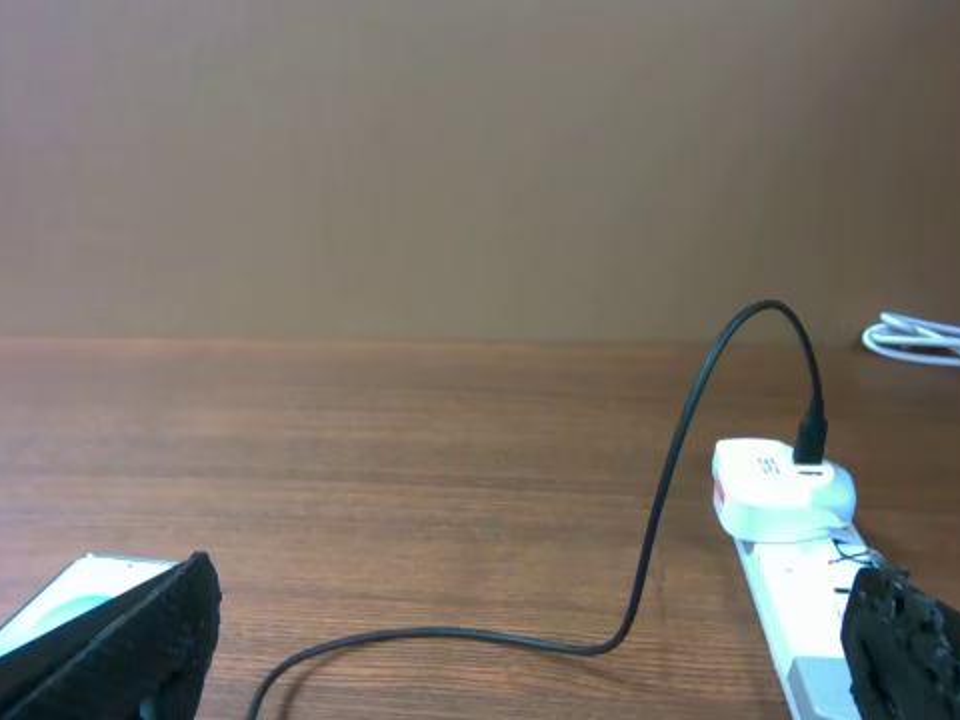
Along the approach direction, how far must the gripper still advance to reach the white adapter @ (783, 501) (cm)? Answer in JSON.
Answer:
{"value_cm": 20.5}
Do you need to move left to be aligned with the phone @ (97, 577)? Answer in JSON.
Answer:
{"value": true}
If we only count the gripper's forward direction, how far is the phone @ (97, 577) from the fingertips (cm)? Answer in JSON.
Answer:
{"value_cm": 19.2}
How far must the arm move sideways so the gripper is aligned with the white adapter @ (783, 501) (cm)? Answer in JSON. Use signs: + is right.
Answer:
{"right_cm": 12.9}
